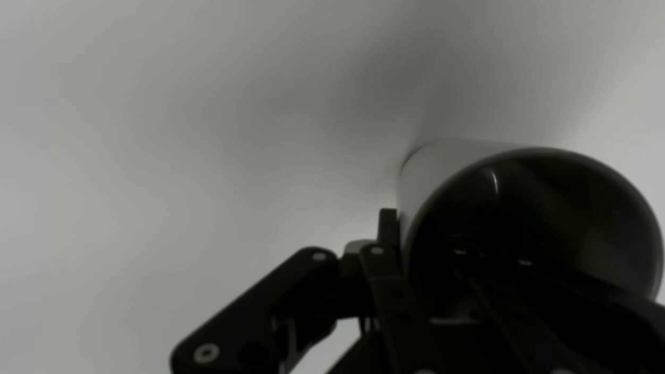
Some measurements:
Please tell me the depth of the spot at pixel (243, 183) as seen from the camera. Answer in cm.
Somewhere near 28.5 cm.
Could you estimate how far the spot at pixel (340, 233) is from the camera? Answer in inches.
Somewhere near 11.2 in.
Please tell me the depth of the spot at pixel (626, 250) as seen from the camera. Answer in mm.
Depth: 147 mm.
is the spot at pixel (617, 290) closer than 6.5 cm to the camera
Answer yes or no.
No.
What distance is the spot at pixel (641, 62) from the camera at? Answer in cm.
About 23.2 cm.
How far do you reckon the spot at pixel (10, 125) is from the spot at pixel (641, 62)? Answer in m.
Best guess: 0.437 m.
